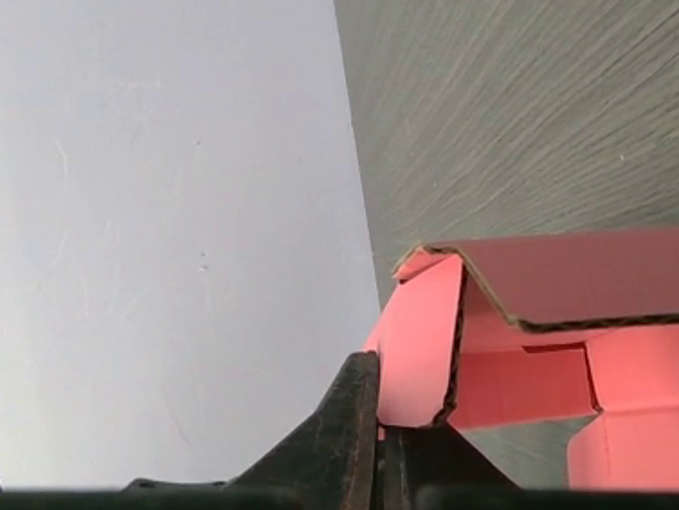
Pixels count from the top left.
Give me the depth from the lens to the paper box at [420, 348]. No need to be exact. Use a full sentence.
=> Along the camera's viewing axis, the paper box at [420, 348] is 12 centimetres out.
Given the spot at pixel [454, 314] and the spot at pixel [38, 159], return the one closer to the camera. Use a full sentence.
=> The nearer to the camera, of the spot at pixel [454, 314] and the spot at pixel [38, 159], is the spot at pixel [454, 314].
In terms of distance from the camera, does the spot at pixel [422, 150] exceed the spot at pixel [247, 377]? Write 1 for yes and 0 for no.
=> 0
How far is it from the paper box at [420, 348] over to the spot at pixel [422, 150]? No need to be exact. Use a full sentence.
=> The estimated distance from the spot at pixel [422, 150] to the paper box at [420, 348] is 33 centimetres.
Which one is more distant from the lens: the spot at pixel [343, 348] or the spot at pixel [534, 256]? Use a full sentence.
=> Depth comparison of the spot at pixel [343, 348] and the spot at pixel [534, 256]: the farther is the spot at pixel [343, 348].
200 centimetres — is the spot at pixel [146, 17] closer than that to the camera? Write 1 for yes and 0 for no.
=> 1
